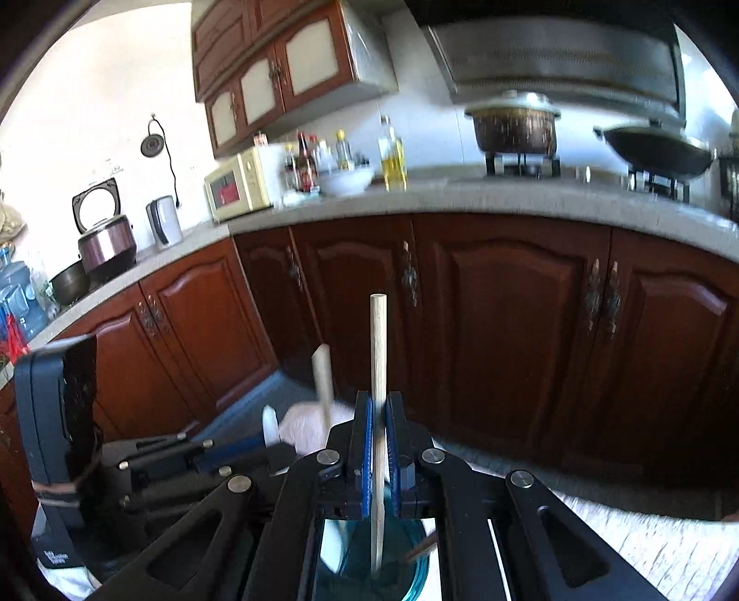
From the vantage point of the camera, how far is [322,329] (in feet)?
3.141

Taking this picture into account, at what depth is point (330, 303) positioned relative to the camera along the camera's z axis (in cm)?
86.0

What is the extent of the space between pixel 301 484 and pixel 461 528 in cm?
4.3

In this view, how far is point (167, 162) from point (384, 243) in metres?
1.388

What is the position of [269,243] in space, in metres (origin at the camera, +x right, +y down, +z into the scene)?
(-0.343, -0.285, 0.884)

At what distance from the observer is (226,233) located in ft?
3.209

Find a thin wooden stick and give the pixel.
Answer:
[378,351]

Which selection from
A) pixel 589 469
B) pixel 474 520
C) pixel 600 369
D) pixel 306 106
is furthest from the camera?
pixel 306 106

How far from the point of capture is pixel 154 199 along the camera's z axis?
1.041 metres

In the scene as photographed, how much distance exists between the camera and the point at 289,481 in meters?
0.068

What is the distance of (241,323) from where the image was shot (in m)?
1.125

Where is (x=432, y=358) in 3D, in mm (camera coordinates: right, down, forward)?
(158, 79, 735)

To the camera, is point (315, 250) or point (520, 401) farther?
point (315, 250)

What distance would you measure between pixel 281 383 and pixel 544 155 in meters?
1.383

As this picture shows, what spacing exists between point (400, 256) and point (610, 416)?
64.3 cm

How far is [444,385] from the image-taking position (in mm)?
759

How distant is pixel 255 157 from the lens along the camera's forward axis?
0.980 m
